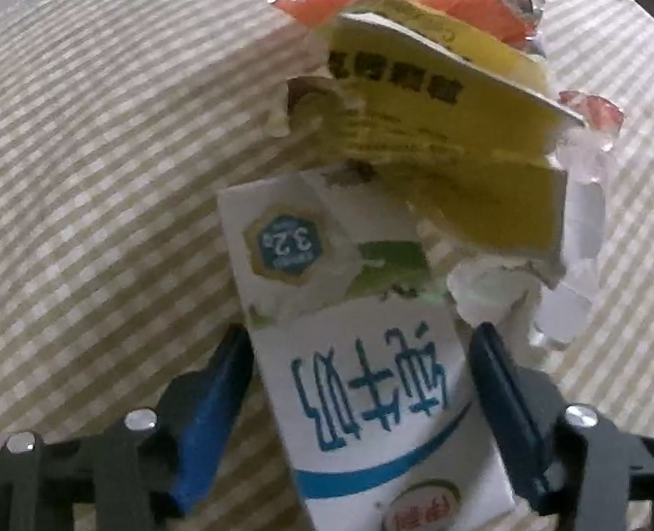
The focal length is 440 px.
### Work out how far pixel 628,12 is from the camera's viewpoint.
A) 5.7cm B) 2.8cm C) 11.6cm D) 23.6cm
D

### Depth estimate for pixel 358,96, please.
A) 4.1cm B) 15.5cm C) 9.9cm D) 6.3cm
C

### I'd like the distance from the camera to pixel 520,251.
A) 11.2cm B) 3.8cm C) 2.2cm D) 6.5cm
A

